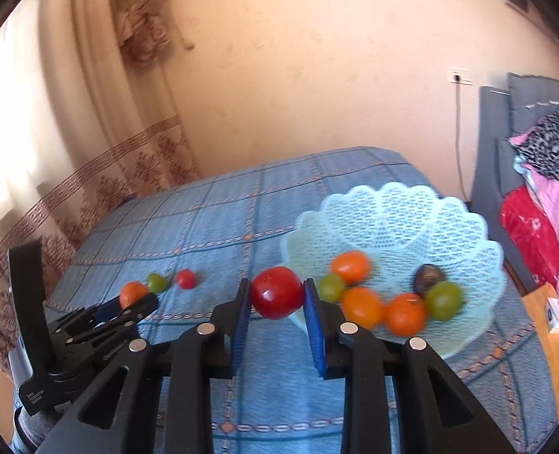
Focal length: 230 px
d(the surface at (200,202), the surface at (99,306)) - 32.6 cm
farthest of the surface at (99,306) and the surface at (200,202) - the surface at (200,202)
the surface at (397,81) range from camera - 83.4 cm
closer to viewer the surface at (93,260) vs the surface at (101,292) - the surface at (101,292)
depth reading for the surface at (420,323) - 14.4 cm
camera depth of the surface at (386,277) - 21.7 cm
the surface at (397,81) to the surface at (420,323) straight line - 114.6 cm
